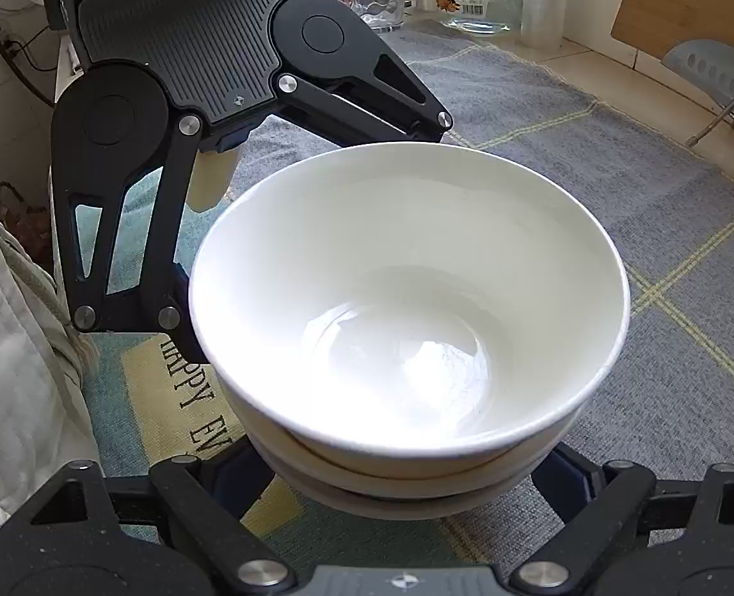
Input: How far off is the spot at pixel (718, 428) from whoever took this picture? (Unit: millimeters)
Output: 164 millimeters.
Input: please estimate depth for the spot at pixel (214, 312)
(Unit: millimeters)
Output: 105 millimeters.
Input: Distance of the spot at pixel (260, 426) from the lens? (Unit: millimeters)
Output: 92 millimeters.
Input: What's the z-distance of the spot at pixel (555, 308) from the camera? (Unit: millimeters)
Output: 123 millimeters.
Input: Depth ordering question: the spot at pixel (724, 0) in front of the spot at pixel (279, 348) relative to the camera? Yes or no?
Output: No.
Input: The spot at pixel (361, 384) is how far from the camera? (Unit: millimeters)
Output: 135 millimeters.
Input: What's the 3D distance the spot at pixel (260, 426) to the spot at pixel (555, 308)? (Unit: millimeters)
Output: 82 millimeters.
